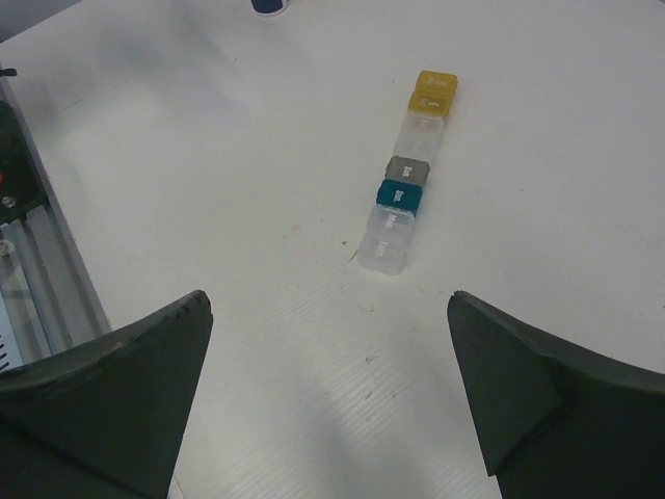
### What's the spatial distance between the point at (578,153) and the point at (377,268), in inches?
9.2

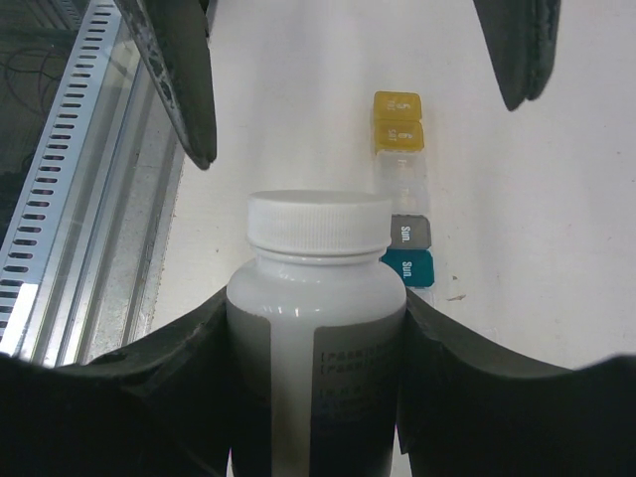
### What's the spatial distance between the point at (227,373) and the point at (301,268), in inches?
1.5

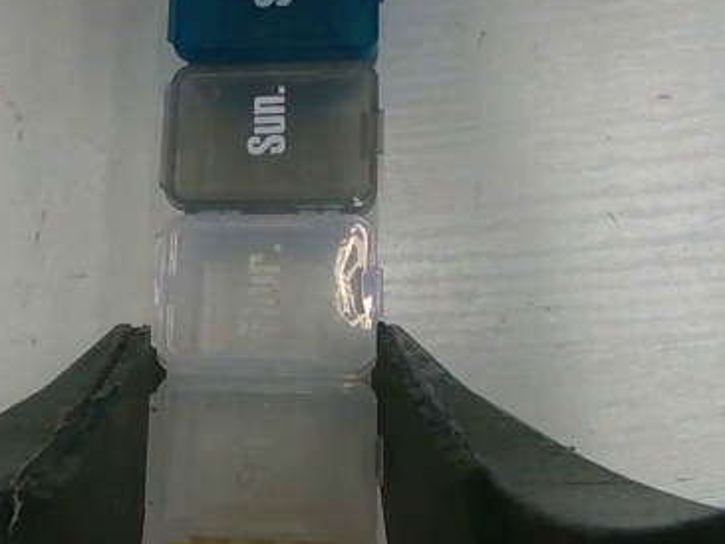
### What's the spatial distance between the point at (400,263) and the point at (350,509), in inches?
2.0

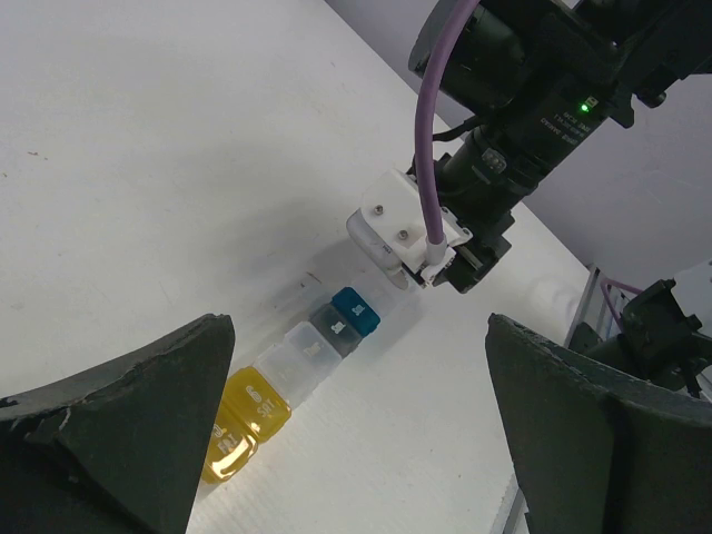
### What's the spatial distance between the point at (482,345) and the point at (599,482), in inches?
14.7

